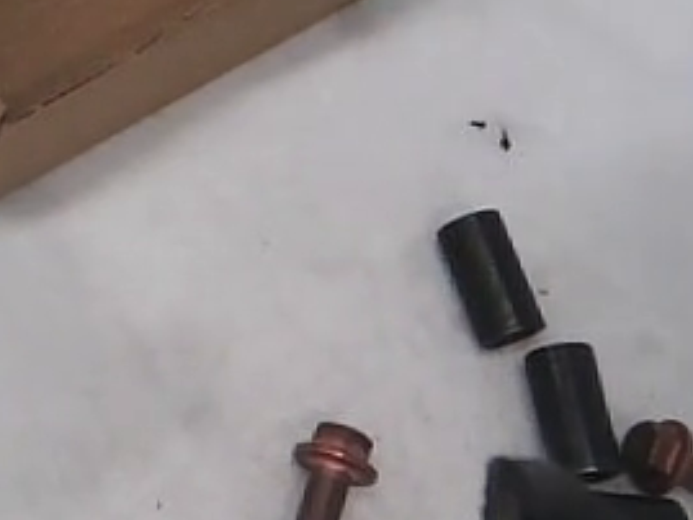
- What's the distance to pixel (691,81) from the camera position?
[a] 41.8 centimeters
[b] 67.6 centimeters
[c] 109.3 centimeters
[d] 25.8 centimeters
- [a]
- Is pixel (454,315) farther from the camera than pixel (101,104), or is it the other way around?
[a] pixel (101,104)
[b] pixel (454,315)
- [b]
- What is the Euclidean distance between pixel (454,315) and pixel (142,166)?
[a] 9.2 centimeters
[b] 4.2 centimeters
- [a]
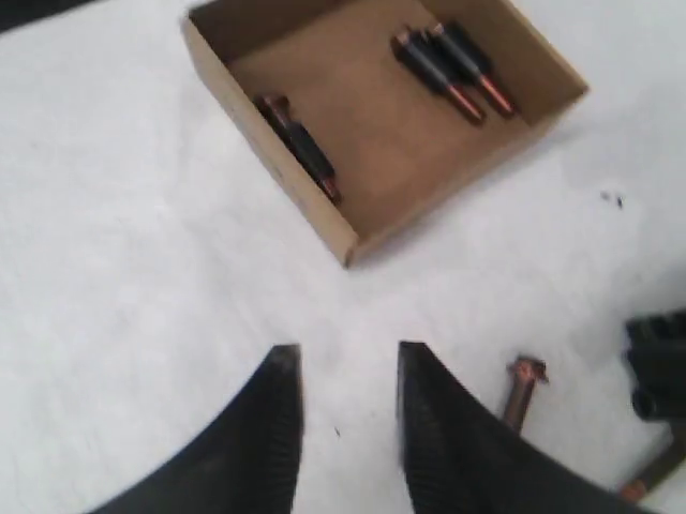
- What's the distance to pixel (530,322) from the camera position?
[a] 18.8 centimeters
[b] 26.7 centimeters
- [b]
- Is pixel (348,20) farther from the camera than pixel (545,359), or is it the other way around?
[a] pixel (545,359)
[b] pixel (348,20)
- [b]
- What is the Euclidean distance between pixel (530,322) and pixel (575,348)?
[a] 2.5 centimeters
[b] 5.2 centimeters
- [a]
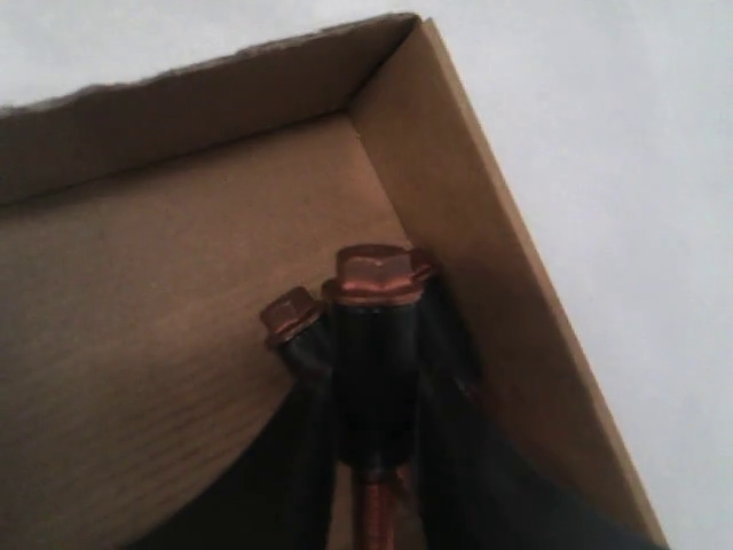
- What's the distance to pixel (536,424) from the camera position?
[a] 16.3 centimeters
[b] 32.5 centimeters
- [a]
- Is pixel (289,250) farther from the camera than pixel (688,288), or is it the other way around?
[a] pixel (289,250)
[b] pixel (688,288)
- [b]
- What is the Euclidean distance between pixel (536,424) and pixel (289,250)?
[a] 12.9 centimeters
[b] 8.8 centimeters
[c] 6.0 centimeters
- [b]
